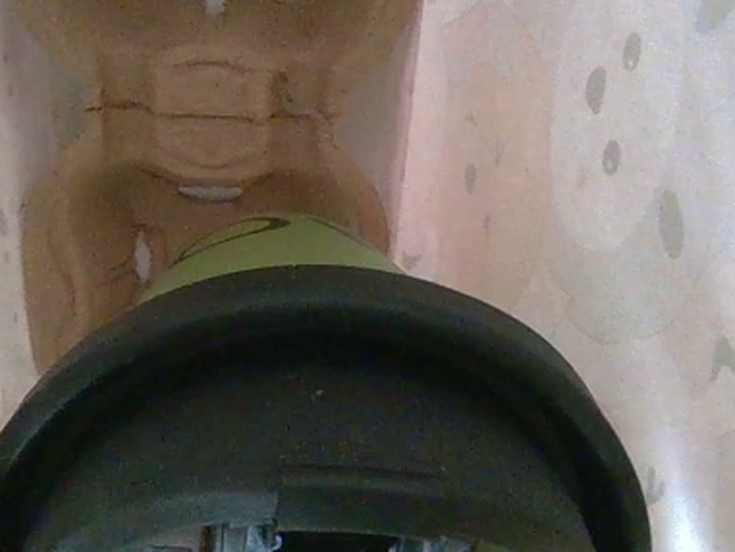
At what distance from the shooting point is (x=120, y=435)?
77 mm

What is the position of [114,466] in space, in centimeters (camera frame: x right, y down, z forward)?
(-2.5, 1.9, 7.3)

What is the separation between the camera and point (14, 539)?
0.282 ft

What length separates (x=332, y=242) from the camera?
13.3 centimetres

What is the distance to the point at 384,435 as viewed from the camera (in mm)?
72

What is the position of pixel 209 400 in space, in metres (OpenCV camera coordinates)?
(-0.016, 0.013, 0.077)

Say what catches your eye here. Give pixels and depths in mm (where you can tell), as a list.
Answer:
- brown cardboard carrier (209, 80)
- round black lid (301, 427): 71 mm
- olive-green cup (263, 248): 123 mm

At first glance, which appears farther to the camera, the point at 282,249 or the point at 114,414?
the point at 282,249

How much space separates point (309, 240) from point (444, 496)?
0.235 feet

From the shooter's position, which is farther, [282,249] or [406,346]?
[282,249]

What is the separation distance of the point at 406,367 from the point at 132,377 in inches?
1.17

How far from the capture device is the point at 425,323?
0.269 ft

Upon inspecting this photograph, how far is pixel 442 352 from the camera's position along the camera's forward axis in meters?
0.084

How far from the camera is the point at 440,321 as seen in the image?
82mm

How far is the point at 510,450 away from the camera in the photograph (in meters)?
0.079
